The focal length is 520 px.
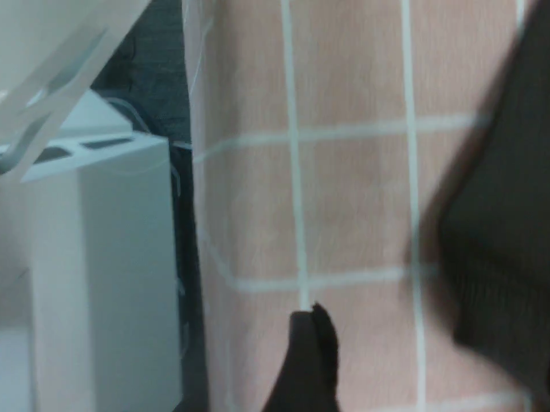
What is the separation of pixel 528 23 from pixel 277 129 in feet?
0.316

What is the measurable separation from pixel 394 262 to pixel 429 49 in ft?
0.245

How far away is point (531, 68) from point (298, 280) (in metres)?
0.110

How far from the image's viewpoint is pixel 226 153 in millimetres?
176

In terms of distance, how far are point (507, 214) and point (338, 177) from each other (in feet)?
0.208

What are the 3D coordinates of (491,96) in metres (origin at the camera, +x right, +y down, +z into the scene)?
(0.076, -0.039, 0.189)

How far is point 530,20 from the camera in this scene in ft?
0.616

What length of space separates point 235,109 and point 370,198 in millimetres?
56

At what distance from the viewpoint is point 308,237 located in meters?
0.181

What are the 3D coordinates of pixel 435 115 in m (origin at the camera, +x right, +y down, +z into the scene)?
(0.056, -0.031, 0.185)

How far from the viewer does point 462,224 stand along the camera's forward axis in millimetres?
188

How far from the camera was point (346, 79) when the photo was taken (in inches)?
6.99

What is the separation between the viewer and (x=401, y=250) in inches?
7.39

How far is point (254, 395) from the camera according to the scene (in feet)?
0.598

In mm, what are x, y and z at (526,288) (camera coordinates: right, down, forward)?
(90, 30, 191)

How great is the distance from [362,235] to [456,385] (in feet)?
0.219

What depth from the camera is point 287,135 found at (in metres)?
0.176

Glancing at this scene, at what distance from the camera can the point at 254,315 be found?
0.591ft
